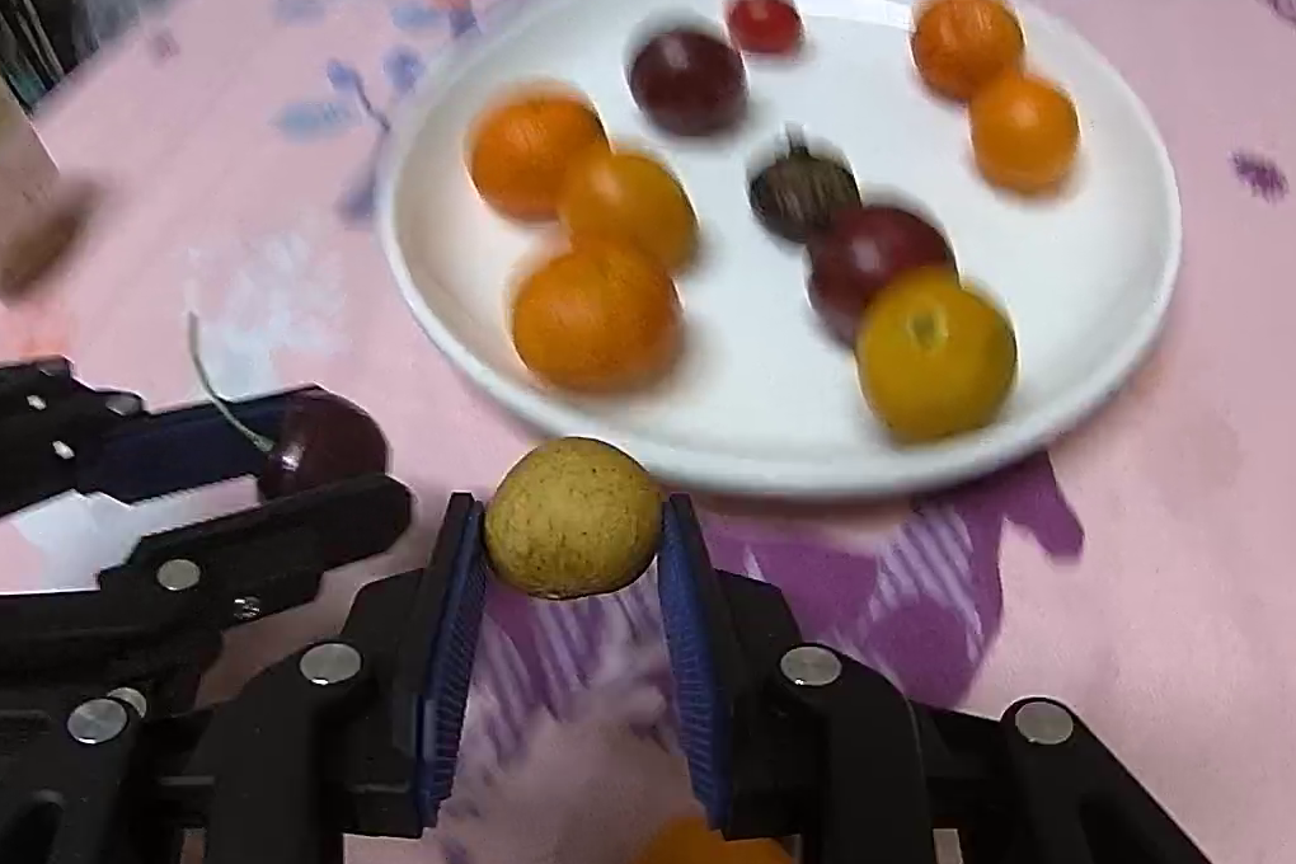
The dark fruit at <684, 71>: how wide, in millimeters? 39 mm.
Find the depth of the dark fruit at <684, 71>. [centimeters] 25 cm.
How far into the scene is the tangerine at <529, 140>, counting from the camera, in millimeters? 233 mm.
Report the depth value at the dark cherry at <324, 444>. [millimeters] 146 mm.
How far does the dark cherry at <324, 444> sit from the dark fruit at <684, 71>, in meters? 0.17 m.
